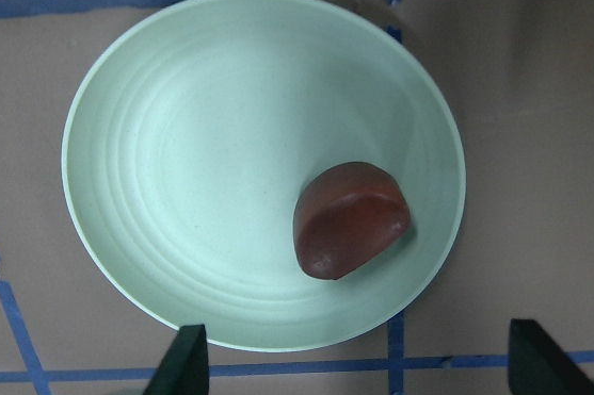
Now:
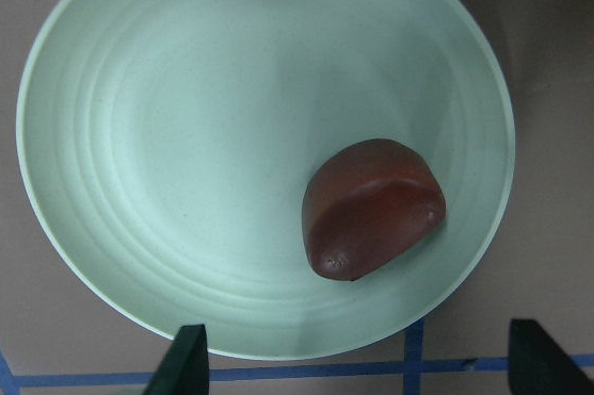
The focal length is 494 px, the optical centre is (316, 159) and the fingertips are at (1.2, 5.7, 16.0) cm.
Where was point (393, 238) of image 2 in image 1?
[367, 243]
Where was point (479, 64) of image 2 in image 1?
[431, 101]
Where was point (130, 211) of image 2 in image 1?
[150, 222]
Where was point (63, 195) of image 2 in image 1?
[96, 208]
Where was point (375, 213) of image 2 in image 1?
[351, 221]
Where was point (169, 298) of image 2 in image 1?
[181, 298]
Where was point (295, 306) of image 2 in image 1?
[290, 304]
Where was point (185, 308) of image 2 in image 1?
[195, 306]
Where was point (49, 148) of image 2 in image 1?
[86, 170]
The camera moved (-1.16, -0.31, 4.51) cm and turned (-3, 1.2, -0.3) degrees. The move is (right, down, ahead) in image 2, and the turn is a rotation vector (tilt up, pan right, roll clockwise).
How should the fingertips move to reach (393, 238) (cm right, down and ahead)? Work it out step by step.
In image 1: (367, 243)
Lens distortion: small
Corrected for the turn = (367, 243) rotated by (3, -1.2, 0.3) degrees = (356, 217)
Shift in x = 356 − 393 = -37 px
Pixels from centre = 356 − 316 = 40 px
Depth = (focal length × move right − pixels from centre × move ahead) ÷ shift = (494 × (-1.16) − 40 × 4.51) ÷ (-37) = (-573.04 − 180.4) ÷ (-37) = -753.44 ÷ (-37) = 20.4 cm
Right of the camera = (x − centre x) × depth ÷ focal length = (393 − 316) × 20.4 ÷ 494 = 3.2 cm
Down from the camera = (y − centre y) × depth ÷ focal length = (238 − 159) × 20.4 ÷ 494 = 3.3 cm
Offset = (right, down, depth) − fingertips = (3.2, 3.3, 20.4) − (1.2, 5.7, 16.0) = (2.0, -2.4, 4.4) cm
Would closing now pinch that exact spot? no
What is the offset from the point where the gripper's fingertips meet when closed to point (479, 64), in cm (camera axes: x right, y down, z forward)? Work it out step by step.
In image 1: (431, 101)
Lens distortion: small
Corrected for the turn = (431, 101) rotated by (3, -1.2, 0.3) degrees = (421, 76)
Shift in x = 421 − 479 = -58 px
Pixels from centre = 421 − 316 = 105 px
Depth = (focal length × move right − pixels from centre × move ahead) ÷ shift = (494 × (-1.16) − 105 × 4.51) ÷ (-58) = (-573.04 − 473.55) ÷ (-58) = -1046.59 ÷ (-58) = 18.0 cm
Right of the camera = (x − centre x) × depth ÷ focal length = (479 − 316) × 18.0 ÷ 494 = 5.9 cm
Down from the camera = (y − centre y) × depth ÷ focal length = (64 − 159) × 18.0 ÷ 494 = -3.5 cm
Offset = (right, down, depth) − fingertips = (5.9, -3.5, 18.0) − (1.2, 5.7, 16.0) = (4.7, -9.2, 2.0) cm
Would closing now pinch that exact spot? no
